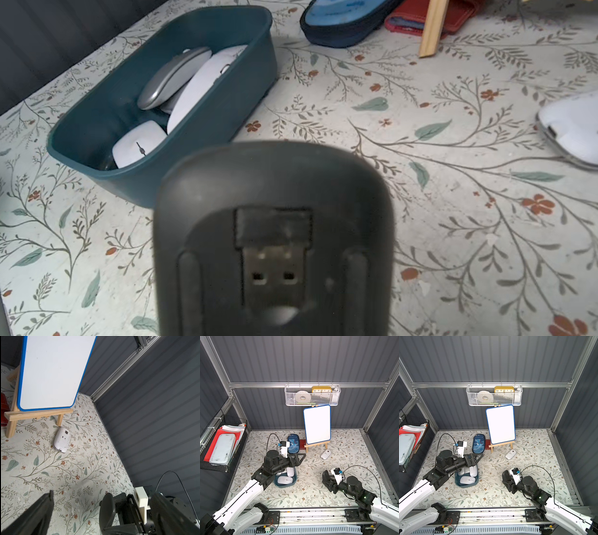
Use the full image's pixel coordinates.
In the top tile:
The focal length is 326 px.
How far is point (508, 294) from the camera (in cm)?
18.3
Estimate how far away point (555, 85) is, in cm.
26.1
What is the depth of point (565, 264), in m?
0.18
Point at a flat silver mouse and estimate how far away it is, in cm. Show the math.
Location: (174, 77)
Endpoints: (140, 108), (201, 47)
Size in pixels = sqrt((201 - 140)^2 + (108 - 47)^2) = 86 px
True size: about 9.9 cm
Depth = focal length * true size / size in pixels = 326 * 9.9 / 86 = 37.5 cm
